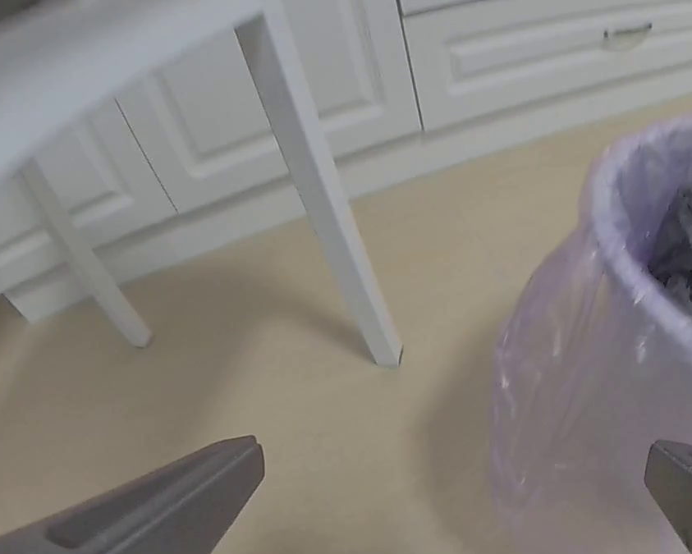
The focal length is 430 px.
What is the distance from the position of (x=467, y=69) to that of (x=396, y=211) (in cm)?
24.5

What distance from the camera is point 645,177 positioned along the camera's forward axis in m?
0.207

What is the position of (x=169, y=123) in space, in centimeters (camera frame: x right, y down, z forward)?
(-25.1, -20.5, 56.5)

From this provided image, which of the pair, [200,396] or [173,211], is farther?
[173,211]

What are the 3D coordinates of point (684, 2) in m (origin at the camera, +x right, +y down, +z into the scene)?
(0.588, -0.502, 0.512)

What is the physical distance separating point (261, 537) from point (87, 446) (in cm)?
28.4

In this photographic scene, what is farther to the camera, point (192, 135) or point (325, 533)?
point (192, 135)

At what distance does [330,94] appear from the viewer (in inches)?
22.73

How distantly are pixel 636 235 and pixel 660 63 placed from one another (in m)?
0.659

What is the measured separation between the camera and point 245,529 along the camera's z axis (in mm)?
372

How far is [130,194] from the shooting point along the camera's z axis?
24.49 inches

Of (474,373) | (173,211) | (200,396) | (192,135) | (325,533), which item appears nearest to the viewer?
(325,533)

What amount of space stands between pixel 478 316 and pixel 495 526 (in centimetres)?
22.5

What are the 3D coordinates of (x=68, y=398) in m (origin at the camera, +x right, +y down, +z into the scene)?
(-0.405, 0.176, 0.574)

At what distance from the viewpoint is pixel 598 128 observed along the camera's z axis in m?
0.656

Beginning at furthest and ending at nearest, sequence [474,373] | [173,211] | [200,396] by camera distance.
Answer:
1. [173,211]
2. [200,396]
3. [474,373]

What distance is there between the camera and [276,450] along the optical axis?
424 mm

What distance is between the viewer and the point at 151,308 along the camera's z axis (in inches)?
26.06

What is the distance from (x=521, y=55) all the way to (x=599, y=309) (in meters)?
0.567

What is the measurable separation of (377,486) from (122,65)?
1.184 feet

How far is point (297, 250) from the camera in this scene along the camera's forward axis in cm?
65.4

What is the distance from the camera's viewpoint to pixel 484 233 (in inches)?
21.69

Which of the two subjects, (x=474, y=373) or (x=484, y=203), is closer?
(x=474, y=373)
